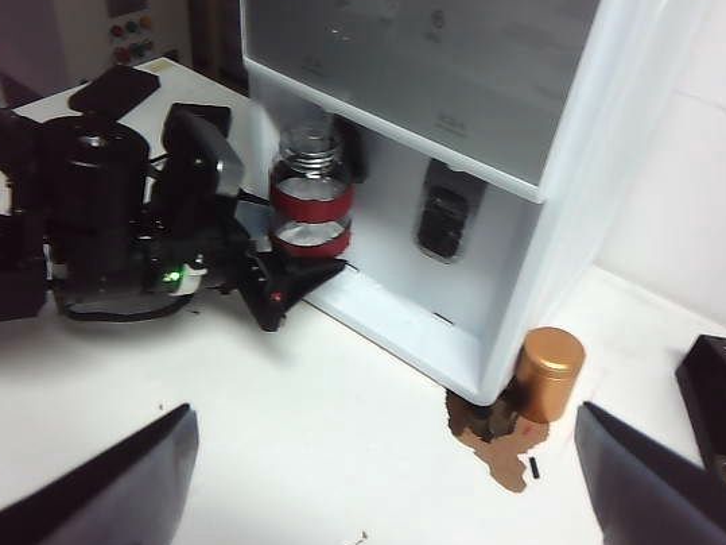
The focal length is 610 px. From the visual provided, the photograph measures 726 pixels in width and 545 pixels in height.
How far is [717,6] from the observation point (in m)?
0.475

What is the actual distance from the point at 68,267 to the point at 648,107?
0.414m

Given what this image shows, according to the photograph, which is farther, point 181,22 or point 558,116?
point 181,22

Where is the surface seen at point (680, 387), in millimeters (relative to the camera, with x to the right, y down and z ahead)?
(277, 100, 535)

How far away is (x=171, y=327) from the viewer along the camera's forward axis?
541mm

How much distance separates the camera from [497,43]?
0.317 meters

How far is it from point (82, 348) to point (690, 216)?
1.825 ft

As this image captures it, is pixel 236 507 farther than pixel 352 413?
No

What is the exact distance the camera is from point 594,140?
0.341 metres

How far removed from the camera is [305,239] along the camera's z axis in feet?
1.487

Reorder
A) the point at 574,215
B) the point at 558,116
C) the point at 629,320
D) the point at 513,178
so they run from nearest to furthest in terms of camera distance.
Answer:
the point at 558,116
the point at 513,178
the point at 574,215
the point at 629,320

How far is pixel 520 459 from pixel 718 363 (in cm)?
17.8

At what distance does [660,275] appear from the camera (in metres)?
0.624

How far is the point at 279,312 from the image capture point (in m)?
0.415

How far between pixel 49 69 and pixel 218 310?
1.870 metres

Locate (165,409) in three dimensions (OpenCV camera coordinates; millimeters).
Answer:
(-153, 106, 482)

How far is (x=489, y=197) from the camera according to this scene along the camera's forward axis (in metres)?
0.399

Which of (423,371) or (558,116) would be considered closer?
(558,116)

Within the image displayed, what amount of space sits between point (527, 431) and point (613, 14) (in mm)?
326

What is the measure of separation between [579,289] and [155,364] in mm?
411

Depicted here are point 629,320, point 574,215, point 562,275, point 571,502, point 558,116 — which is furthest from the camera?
point 629,320

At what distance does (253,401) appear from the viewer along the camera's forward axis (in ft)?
1.621

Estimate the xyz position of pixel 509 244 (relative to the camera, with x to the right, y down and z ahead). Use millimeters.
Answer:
(101, -19, 418)
